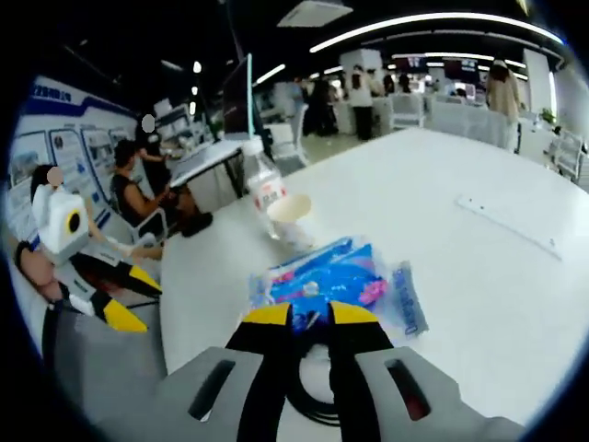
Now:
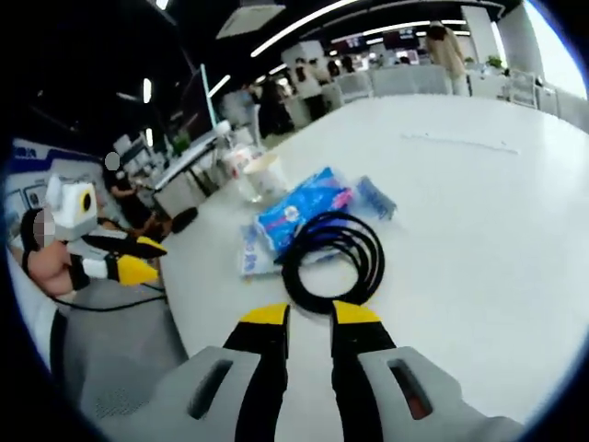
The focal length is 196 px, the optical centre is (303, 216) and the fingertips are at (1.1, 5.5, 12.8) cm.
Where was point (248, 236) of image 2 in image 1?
[254, 295]
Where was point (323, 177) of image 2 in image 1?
[359, 254]
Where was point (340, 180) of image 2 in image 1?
[378, 264]
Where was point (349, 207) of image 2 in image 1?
[378, 304]
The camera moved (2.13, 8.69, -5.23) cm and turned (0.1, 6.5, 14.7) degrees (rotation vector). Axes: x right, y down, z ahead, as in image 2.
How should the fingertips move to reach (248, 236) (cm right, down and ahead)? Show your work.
Match in image 1: (254, 295)
Lens distortion: too large to triangulate
Estimated depth ~ 27.7 cm
Right of the camera ~ -8.1 cm
Down from the camera ~ 2.9 cm
From the fingertips = (right, down, depth) - fingertips = (-8.1, 2.9, 27.7) - (1.1, 5.5, 12.8) = (-9.2, -2.6, 14.9) cm
Between the fingers? no
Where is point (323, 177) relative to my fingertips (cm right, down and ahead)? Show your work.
Match in image 1: (359, 254)
Lens distortion: small
With the camera's turn undone = (359, 254) rotated by (-0.1, -6.5, -14.7) degrees = (343, 241)
Disparity in y = 241 - 177 = 64 px
Pixels from centre = 241 - 216 = 25 px
Depth = (focal length * move down - pixels from centre * move ahead) / disparity = (196 * 8.69 - 25 * (-5.23)) / 64 = (1703.24 - (-130.75)) / 64 = 1833.99 / 64 = 28.7 cm
Right of the camera = (x - centre x) * depth / focal length = (323 - 303) * 28.7 / 196 = 2.9 cm
Down from the camera = (y - centre y) * depth / focal length = (177 - 216) * 28.7 / 196 = -5.7 cm
From the fingertips = (right, down, depth) - fingertips = (2.9, -5.7, 28.7) - (1.1, 5.5, 12.8) = (1.8, -11.2, 15.9) cm
Between the fingers? no
